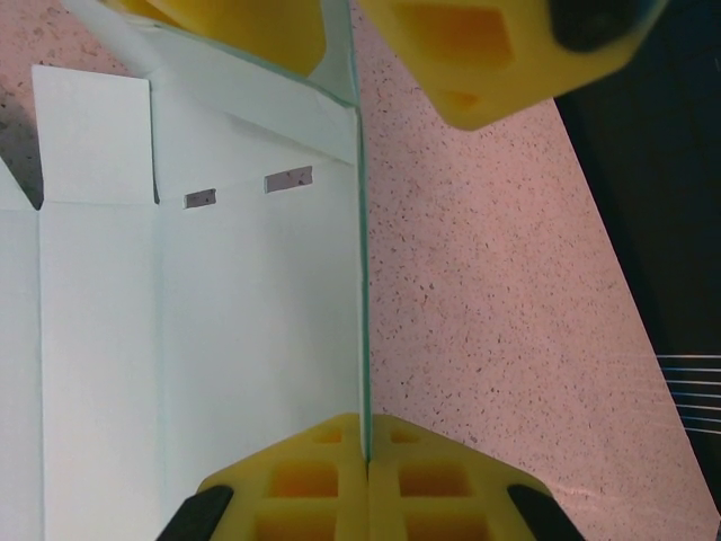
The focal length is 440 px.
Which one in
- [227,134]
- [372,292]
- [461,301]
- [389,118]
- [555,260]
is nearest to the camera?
[227,134]

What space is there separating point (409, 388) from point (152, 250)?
6.68 inches

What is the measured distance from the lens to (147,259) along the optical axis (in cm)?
16.8

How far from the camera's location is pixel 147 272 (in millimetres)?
168

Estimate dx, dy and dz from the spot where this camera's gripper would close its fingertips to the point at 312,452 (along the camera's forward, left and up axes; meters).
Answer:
(-0.019, 0.010, 0.005)

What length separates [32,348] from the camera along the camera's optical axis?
0.15 metres

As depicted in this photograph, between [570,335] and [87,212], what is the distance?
14.73 inches

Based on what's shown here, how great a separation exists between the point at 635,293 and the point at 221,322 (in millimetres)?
497

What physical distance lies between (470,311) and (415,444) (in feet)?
0.81

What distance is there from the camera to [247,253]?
14.6cm

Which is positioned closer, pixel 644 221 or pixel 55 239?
pixel 55 239

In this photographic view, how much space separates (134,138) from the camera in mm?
165

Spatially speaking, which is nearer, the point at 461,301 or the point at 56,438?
the point at 56,438

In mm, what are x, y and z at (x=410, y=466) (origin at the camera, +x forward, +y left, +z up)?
(71, -8, -31)

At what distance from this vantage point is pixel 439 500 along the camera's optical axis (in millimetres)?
60

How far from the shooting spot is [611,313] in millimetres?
440

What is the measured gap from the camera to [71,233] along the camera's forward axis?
0.526 ft

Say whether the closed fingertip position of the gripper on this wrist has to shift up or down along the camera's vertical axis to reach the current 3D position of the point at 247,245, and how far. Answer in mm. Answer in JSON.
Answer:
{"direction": "up", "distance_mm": 44}

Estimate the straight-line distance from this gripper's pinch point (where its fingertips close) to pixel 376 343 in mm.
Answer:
168

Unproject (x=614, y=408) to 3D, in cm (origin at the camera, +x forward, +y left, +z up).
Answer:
(42.1, -24.3, -12.8)

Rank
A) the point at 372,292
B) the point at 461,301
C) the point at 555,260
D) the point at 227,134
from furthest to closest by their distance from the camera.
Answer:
the point at 555,260
the point at 461,301
the point at 372,292
the point at 227,134

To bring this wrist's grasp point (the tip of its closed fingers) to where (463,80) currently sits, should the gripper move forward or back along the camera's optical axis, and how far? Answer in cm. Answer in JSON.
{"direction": "back", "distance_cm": 4.6}

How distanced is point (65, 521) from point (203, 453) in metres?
0.05

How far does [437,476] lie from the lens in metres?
0.07

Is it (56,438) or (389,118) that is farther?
(389,118)

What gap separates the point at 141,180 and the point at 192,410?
0.09m

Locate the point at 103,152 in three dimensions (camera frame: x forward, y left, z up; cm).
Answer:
(16.2, 9.6, 4.5)
